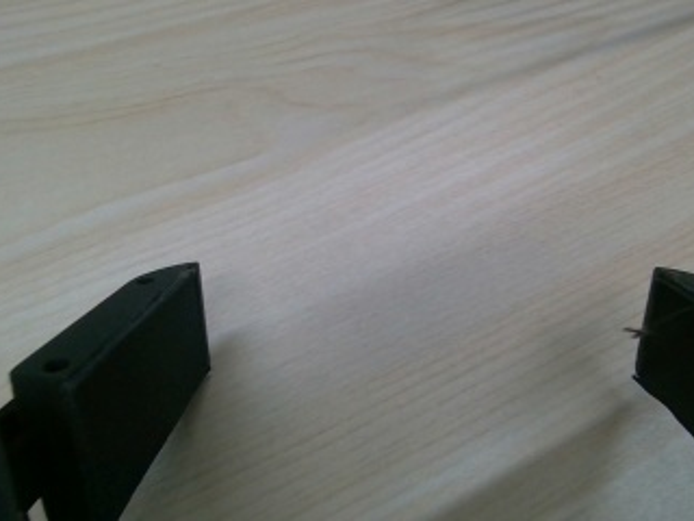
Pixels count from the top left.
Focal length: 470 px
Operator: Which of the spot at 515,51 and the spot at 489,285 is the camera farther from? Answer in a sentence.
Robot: I'd go with the spot at 515,51.
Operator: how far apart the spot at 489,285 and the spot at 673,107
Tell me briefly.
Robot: Just about 92 millimetres.
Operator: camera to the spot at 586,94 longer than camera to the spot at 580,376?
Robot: yep
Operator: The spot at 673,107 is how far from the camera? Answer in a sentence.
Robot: The depth is 142 millimetres.
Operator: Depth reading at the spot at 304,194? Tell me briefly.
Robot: 126 millimetres or so.
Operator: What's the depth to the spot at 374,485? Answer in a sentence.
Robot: It's about 94 millimetres away.
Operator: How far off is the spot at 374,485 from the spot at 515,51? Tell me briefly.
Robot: Around 138 millimetres, point to point.
